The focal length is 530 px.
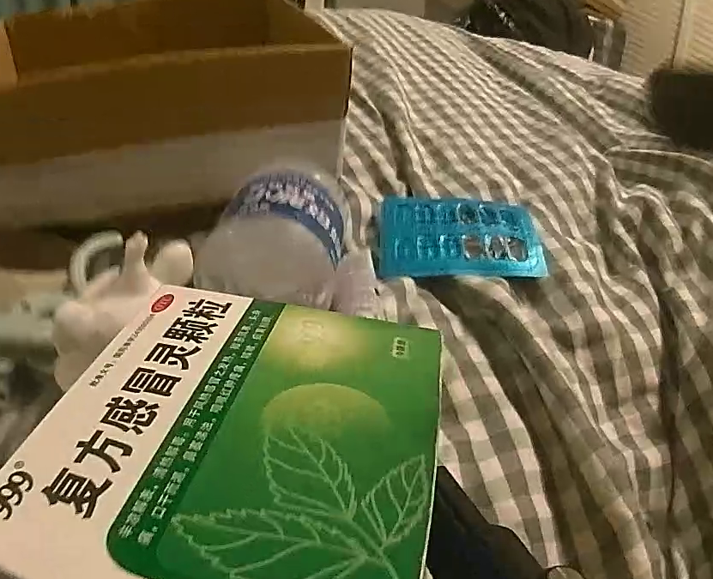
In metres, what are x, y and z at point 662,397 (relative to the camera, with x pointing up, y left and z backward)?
(-0.052, -0.169, -0.245)

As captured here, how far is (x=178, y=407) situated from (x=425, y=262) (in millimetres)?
223

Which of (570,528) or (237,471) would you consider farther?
(570,528)

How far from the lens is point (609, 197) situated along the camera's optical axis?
0.35 metres

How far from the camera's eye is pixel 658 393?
0.25 metres

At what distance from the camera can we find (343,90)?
0.913 ft

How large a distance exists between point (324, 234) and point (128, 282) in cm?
9.6

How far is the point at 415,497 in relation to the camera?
0.273ft

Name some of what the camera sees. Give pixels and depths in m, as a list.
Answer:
- bed (618, 425): 0.236 m

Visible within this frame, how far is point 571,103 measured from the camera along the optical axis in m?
0.52

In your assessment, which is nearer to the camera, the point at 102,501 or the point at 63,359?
the point at 102,501

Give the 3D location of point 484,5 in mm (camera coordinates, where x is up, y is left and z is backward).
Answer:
(835, -433, -1397)

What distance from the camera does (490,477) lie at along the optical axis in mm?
192

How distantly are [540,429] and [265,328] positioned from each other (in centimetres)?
15.2

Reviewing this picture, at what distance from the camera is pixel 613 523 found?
0.556ft

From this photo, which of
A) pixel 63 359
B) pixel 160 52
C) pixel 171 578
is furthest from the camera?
pixel 160 52

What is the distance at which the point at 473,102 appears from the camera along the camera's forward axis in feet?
1.60

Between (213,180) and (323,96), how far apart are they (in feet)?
0.26
